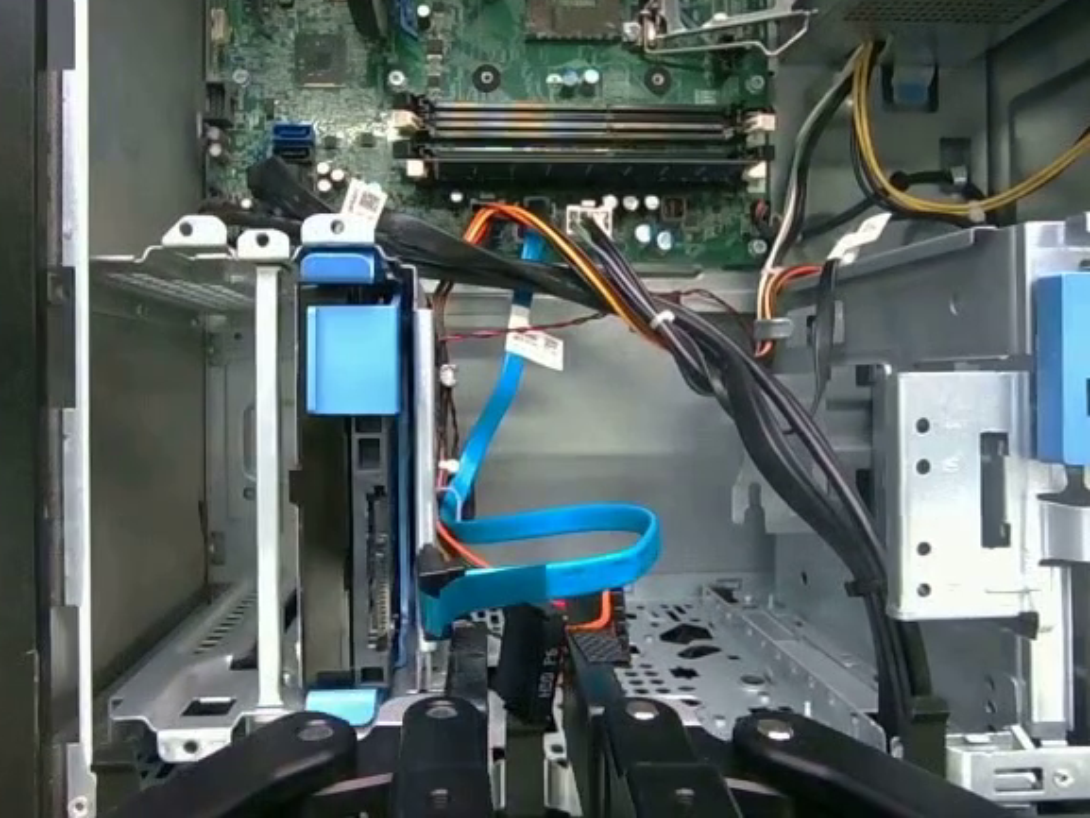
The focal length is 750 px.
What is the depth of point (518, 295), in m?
0.281
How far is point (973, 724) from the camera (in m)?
0.203
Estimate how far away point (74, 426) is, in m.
0.168
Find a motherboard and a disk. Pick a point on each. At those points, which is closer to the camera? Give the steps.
Motherboard: pixel (543, 25), depth ~ 32.2 cm
Disk: pixel (367, 552), depth ~ 18.6 cm
Depths: 18.6 < 32.2
Answer: disk
